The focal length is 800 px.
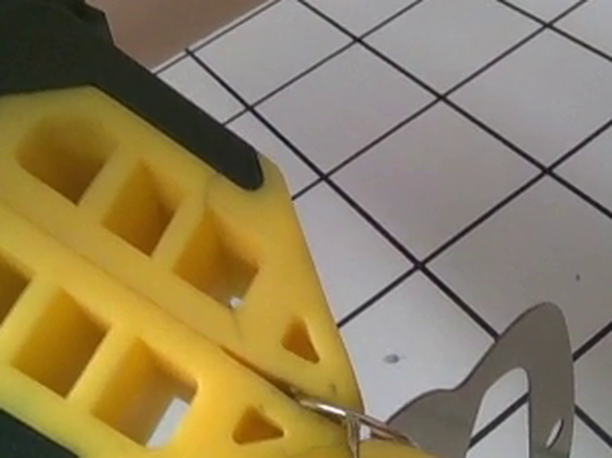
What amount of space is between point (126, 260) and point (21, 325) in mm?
15

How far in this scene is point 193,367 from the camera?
10.2 cm

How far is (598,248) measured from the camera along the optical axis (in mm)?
436

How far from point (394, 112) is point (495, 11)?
124mm

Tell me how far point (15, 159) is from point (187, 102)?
24 mm

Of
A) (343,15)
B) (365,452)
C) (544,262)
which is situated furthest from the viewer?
(343,15)

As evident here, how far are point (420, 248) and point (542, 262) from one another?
0.230 feet

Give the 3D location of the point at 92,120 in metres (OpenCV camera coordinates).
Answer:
(-0.028, -0.014, 0.106)

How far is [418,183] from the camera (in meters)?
0.50

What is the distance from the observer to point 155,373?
0.11 metres

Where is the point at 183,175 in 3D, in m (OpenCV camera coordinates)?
(-0.016, -0.007, 0.109)

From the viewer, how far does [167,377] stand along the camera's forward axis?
11.0cm

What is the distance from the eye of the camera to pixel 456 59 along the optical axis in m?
0.56

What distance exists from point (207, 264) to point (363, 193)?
397 mm

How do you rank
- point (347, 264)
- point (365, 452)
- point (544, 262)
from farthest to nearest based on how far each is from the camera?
1. point (347, 264)
2. point (544, 262)
3. point (365, 452)

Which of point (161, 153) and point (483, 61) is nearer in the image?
point (161, 153)

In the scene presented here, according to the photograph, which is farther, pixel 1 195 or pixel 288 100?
pixel 288 100

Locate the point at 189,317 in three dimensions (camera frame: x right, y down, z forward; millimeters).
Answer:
(-15, 11, 103)

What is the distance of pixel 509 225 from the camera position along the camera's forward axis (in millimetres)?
461

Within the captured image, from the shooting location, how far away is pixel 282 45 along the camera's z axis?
0.63 metres

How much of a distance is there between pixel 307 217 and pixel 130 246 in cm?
39.8

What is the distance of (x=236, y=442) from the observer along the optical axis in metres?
0.10
